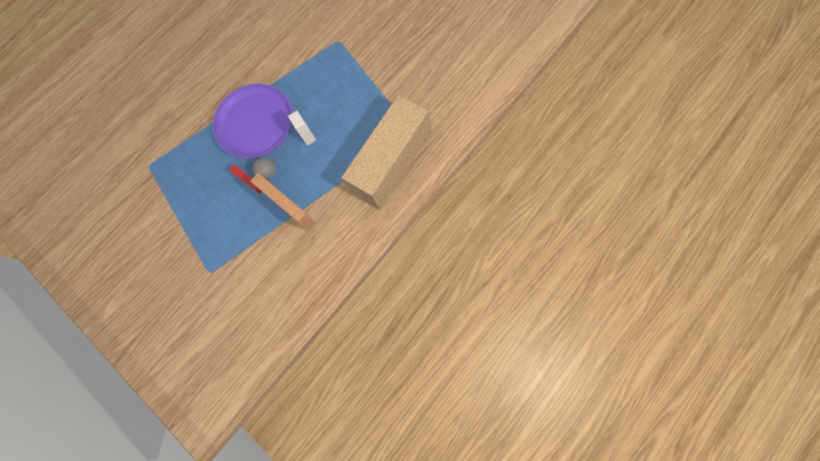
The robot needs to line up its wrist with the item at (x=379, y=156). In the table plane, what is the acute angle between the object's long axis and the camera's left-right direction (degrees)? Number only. 58
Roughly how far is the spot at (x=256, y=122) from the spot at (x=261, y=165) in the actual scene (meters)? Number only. 0.106
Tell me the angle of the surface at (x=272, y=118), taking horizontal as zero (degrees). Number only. 0
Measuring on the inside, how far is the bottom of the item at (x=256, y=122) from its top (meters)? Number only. 0.013
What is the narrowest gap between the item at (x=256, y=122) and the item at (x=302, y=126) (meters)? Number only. 0.014
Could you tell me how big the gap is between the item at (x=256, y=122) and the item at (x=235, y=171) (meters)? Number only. 0.015
